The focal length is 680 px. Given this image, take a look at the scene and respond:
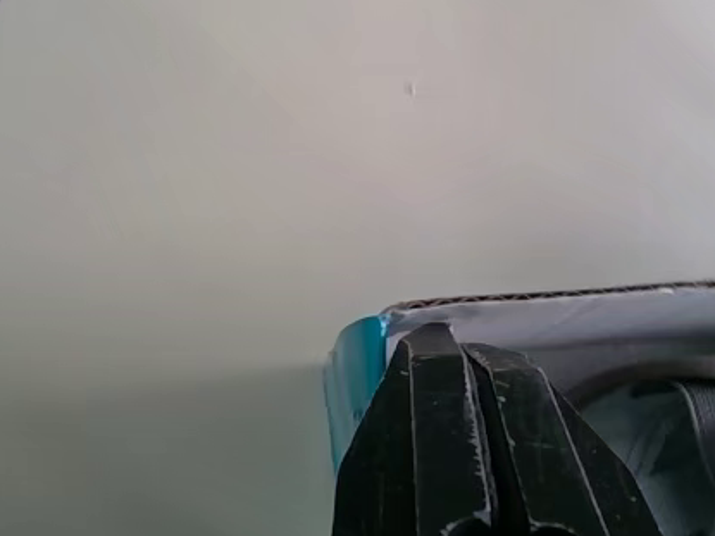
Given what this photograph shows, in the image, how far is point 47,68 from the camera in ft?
0.560

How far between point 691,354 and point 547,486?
0.316 ft

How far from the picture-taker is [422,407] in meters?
0.071

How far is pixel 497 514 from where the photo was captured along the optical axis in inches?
2.39

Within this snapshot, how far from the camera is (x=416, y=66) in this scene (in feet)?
0.621

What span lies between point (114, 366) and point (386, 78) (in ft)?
0.332

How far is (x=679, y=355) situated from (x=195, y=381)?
107 mm

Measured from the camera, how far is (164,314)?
158 millimetres

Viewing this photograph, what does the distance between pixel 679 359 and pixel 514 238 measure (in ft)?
0.206

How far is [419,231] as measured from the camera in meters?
0.177

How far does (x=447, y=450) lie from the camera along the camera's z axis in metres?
0.065

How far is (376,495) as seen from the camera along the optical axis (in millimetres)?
62

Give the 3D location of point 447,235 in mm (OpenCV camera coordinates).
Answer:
(24, -8, 178)

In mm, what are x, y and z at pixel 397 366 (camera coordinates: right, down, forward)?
(5, 12, 80)

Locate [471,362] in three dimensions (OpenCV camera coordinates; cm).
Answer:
(1.4, 1.2, 8.2)

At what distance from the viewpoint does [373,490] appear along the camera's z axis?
6.3 centimetres
